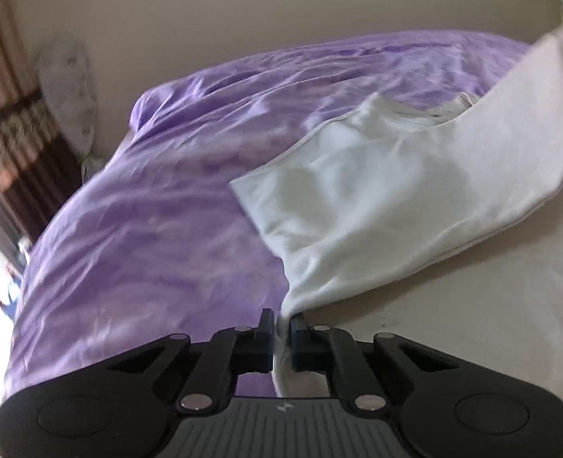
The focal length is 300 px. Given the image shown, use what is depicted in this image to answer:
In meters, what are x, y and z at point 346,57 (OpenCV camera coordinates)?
(0.179, -0.483, 0.716)

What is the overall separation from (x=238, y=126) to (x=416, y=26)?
1.746 metres

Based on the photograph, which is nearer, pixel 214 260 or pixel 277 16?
pixel 214 260

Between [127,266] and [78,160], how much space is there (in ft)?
5.300

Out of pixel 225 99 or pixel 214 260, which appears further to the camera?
pixel 225 99

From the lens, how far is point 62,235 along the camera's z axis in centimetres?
25.7

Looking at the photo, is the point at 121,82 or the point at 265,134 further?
the point at 121,82

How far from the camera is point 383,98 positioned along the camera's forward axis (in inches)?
13.65

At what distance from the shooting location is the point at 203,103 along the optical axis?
1.593 ft

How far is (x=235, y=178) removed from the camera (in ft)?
0.996

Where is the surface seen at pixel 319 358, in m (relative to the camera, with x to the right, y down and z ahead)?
(0.013, 0.043, 0.091)

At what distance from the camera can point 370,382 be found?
2.56 inches

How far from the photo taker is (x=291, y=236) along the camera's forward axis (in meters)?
0.201

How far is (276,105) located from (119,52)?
4.901 ft

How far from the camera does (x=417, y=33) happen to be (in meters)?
0.821

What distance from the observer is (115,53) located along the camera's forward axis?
4.134 ft

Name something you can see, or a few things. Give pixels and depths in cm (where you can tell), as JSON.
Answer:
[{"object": "purple bed", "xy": [156, 227], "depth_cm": 25.6}, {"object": "white shirt", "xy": [402, 203]}]

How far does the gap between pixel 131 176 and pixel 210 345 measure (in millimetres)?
283
